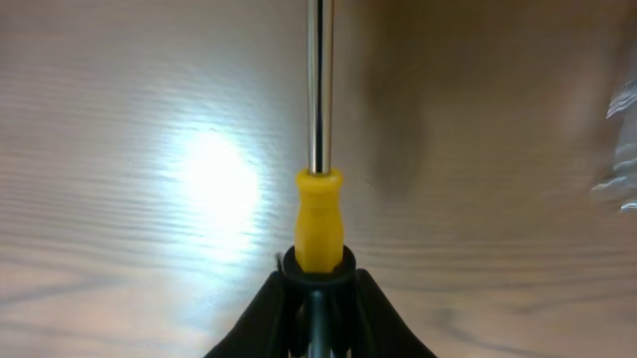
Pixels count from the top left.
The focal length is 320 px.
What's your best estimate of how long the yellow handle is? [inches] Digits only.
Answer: 0.9
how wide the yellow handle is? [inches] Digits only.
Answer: 0.4
